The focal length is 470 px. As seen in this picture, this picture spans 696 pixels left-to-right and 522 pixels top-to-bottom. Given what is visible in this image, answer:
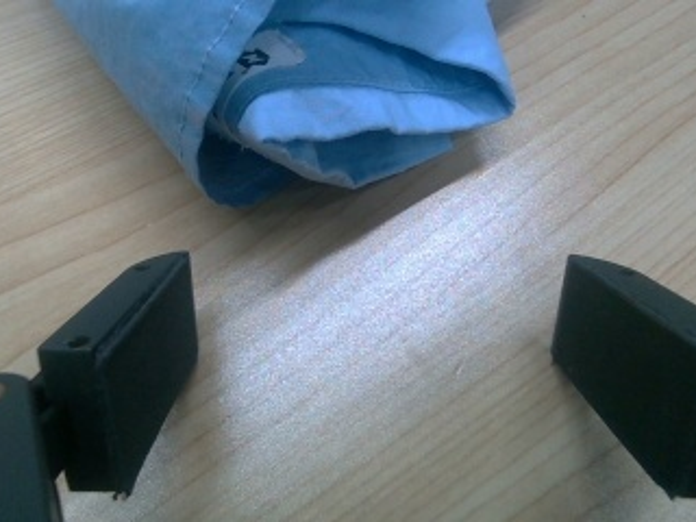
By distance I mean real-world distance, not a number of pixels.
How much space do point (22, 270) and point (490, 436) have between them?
113mm

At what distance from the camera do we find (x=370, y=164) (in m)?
0.111

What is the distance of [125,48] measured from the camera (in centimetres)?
9.6

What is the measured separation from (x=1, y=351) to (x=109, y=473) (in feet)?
0.190

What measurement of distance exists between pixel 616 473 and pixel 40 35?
0.200 metres

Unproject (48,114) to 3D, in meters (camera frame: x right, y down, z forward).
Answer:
(-0.087, -0.043, 0.134)

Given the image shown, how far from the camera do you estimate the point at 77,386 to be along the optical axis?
62 millimetres

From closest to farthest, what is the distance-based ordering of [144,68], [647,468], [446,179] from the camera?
[647,468]
[144,68]
[446,179]

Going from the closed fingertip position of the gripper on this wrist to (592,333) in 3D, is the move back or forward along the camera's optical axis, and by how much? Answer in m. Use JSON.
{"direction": "back", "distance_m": 0.032}

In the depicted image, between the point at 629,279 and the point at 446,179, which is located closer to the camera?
the point at 629,279

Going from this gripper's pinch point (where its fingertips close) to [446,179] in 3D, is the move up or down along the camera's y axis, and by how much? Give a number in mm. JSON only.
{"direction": "up", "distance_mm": 29}

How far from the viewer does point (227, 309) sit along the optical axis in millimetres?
108

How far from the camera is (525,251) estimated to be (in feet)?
0.384

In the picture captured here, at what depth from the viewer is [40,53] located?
146 millimetres

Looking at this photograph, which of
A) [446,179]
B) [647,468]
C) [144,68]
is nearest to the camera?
[647,468]

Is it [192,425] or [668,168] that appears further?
[668,168]

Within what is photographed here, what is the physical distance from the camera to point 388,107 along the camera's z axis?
0.337 ft

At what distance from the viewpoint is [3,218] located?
117 mm

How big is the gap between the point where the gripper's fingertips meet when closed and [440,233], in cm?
2.3

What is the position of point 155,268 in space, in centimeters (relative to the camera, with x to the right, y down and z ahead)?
(-3.5, 0.1, 8.4)

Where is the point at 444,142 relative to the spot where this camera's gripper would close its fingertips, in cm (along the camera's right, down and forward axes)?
(1.9, -3.8, 0.8)

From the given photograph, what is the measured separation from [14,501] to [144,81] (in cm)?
7.8

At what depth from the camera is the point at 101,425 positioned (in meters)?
0.063

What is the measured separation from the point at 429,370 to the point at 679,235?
0.074m

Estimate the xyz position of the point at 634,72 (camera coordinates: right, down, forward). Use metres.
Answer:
(0.088, -0.058, 0.147)

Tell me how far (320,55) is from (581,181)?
0.252ft

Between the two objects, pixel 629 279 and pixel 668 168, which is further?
pixel 668 168
